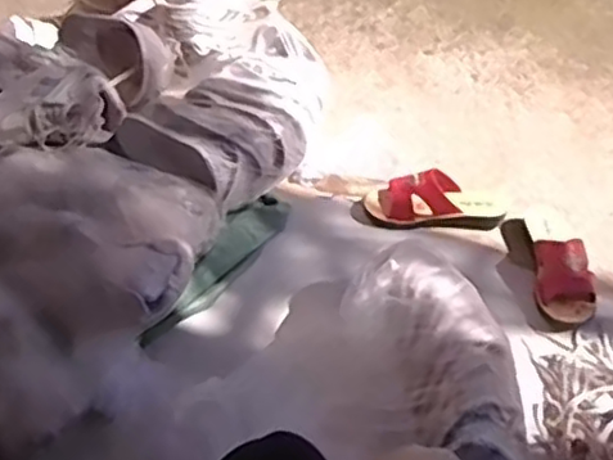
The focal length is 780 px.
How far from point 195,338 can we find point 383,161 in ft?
1.49

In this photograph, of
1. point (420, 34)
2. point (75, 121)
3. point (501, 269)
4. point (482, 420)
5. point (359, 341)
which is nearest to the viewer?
point (482, 420)

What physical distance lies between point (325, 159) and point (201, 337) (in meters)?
0.41

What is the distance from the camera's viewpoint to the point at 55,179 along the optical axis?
1.11 metres

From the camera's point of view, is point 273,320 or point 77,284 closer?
point 77,284

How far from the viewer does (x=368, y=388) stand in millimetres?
1017

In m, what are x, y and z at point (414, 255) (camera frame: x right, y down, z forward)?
(0.149, 0.035, 1.110)

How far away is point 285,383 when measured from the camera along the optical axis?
1.05 meters

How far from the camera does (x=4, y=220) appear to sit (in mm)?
1041

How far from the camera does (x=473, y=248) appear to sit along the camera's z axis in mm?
1330

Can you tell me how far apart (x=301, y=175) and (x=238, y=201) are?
158mm

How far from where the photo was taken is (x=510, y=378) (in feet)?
3.30

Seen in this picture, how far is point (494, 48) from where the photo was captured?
1.75m

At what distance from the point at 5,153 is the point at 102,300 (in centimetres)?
30.6

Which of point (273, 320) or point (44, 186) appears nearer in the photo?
point (44, 186)

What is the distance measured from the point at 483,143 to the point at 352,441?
29.53 inches

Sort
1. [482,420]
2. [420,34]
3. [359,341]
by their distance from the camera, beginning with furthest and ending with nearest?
[420,34], [359,341], [482,420]

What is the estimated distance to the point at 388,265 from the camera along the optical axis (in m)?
1.09

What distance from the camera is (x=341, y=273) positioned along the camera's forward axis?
1.28 meters

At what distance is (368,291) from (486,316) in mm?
155

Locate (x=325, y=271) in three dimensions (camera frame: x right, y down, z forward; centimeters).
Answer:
(3.0, 6.8, 128.3)

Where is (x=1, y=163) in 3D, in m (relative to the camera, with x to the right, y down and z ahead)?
(-0.451, -0.098, 1.124)

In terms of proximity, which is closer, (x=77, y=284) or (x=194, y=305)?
(x=77, y=284)
